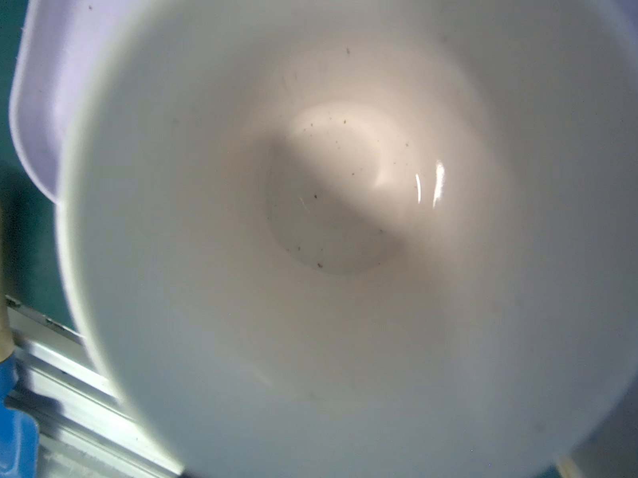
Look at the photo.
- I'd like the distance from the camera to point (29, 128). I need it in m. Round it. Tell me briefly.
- The distance between the lens and point (29, 128) is 0.12 m.
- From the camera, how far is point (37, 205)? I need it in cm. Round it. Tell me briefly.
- The depth of point (37, 205) is 14 cm.
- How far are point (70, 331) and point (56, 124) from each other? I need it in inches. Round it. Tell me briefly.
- The distance from point (70, 331) to point (56, 124) is 4 in.
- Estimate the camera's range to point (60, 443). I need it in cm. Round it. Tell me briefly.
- The estimated depth of point (60, 443) from the camera is 17 cm.
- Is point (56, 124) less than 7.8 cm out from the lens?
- No
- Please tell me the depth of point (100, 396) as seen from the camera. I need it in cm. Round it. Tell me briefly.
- In this image, the depth of point (100, 396) is roughly 16 cm.
